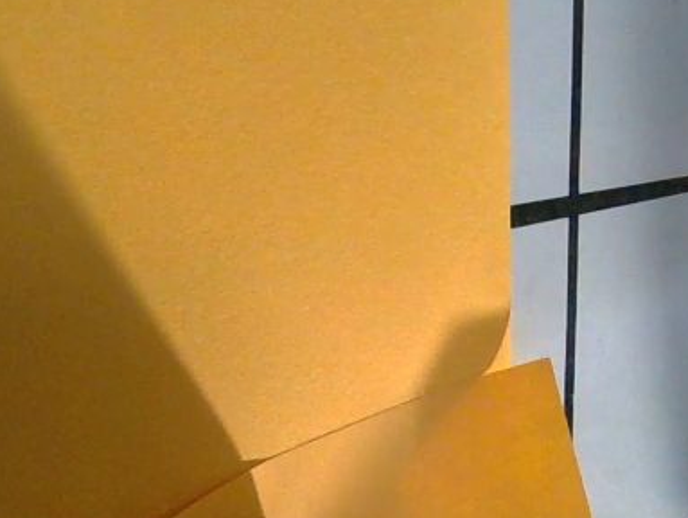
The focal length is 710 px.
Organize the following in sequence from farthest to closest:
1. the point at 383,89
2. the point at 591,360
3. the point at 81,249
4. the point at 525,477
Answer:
1. the point at 591,360
2. the point at 525,477
3. the point at 383,89
4. the point at 81,249

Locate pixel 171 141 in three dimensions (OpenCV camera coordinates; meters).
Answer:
(-0.019, -0.013, 0.076)

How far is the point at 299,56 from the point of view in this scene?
0.09 metres

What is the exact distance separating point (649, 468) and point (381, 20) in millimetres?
139

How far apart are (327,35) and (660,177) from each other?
0.356 ft

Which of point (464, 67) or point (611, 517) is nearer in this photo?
point (464, 67)

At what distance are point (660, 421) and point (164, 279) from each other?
152 millimetres

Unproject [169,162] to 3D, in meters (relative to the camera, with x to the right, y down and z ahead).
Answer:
(-0.019, -0.010, 0.076)

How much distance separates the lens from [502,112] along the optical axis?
0.396ft

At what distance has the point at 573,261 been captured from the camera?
14.4 cm

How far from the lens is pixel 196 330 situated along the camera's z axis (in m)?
0.08

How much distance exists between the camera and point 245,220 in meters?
0.08

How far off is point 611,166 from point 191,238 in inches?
4.09

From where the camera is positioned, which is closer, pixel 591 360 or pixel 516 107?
pixel 516 107

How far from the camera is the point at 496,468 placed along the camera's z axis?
12.0 cm

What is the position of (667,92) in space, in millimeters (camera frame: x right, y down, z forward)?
(72, -37, 168)

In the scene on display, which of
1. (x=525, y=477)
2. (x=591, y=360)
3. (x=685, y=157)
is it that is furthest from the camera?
(x=685, y=157)

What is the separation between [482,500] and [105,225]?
7.9cm

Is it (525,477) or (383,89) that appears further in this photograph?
(525,477)

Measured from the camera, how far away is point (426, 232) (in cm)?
10.8

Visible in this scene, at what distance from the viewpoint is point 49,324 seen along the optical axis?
0.07m

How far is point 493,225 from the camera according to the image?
0.12 m
